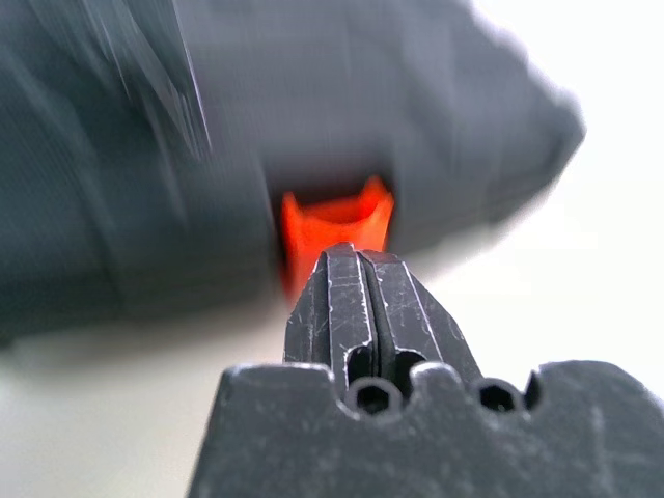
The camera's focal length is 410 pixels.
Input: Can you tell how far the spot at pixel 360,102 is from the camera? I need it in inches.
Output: 5.2
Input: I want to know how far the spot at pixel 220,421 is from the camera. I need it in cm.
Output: 4.6
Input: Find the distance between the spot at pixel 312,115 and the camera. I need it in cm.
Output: 12.3
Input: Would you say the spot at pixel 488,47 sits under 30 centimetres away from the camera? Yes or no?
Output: yes
